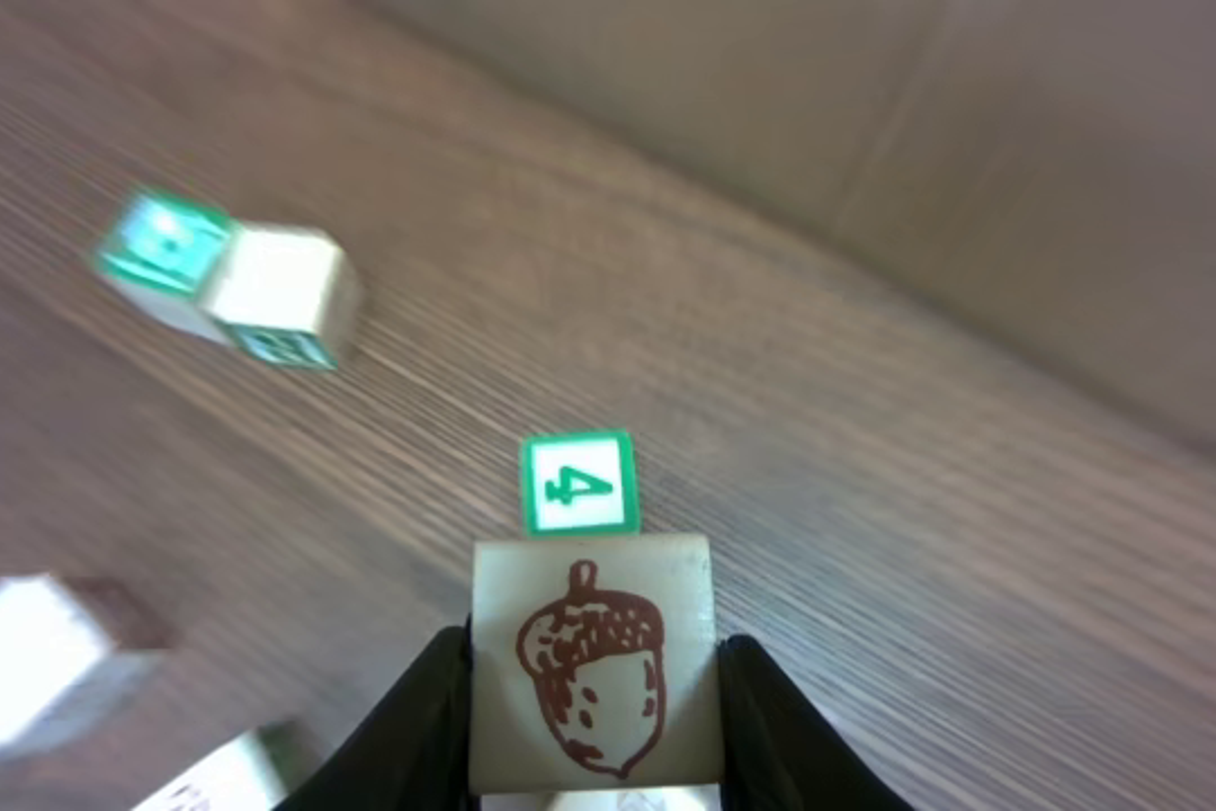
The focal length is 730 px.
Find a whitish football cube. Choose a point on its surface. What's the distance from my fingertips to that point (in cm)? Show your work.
Where the fingertips would meet: at (618, 670), depth ≈ 9.5 cm
Whitish football cube: at (282, 300), depth ≈ 21.2 cm
Ahead = object depth − fingertip depth = 21.2 − 9.5 = 11.7 cm
Right of the fingertips ≈ -9.8 cm
Down from the fingertips ≈ -6.4 cm
Straight-line distance = √(ahead² + right² + down²) = √(11.7² + (-9.8)² + (-6.4)²) = 16.5 cm
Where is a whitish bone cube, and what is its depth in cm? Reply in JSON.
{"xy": [593, 609], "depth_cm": 9.0}
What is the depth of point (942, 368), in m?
0.248
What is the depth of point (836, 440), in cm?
23.7
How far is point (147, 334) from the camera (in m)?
0.241
